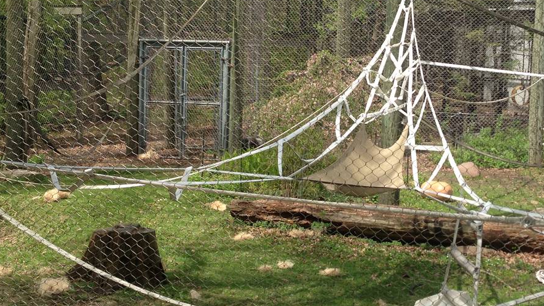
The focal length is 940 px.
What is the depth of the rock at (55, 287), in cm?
766.6
